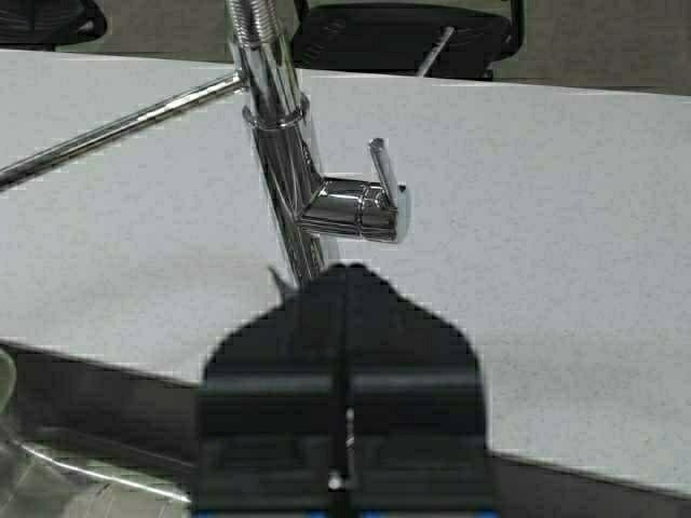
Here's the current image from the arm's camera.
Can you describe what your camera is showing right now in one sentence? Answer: A shiny chrome faucet with a side lever stands on a speckled white countertop, with the black gripper in front, part of a shiny basin-like surface at the lower left, and dark chairs behind.
Which would the camera see as farther away: the spot at column 564, row 22 or the spot at column 612, row 217? Answer: spot at column 564, row 22
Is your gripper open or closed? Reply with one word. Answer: Closed
Guess how far the faucet lever @ column 383, row 172 is from the lens. (Unit: centimetres) Number only. Answer: 38.4
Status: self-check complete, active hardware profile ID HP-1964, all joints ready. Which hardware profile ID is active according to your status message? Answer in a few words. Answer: Profile ID HP-1964
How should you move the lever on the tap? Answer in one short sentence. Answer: Push it gently and slowly, without forcing it past where it stops.
Can you tell me whether the spot at column 175, row 203 or the spot at column 538, row 30 is closer to the camera? Answer: spot at column 175, row 203
